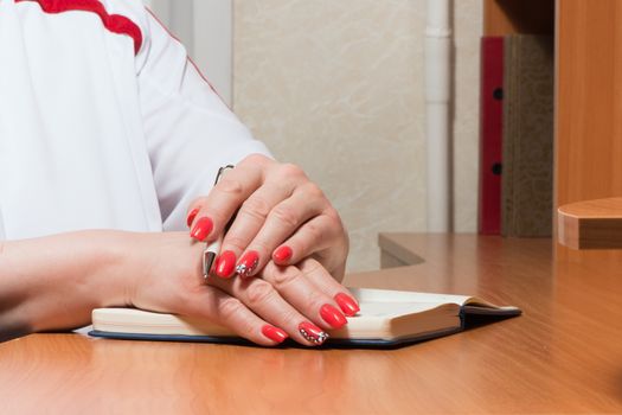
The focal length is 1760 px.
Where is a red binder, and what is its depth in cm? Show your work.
Location: (491, 134)
Edges: (491, 234), (493, 37)
Size in the image = √((493 - 491)² + (234 - 37)²) = 197 px
Real size ≈ 29.5 cm
Distance = focal length · real size / size in the image = 1760 · 29.5 / 197 = 263.6 cm
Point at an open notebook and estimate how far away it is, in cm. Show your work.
Location: (359, 327)
Edges: (93, 331), (519, 313)
Size in the image = √((519 - 93)² + (331 - 313)²) = 426 px
Real size ≈ 30.9 cm
Distance = focal length · real size / size in the image = 1760 · 30.9 / 426 = 127.7 cm
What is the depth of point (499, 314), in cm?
138.2
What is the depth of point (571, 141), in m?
2.025
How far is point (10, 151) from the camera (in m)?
1.628
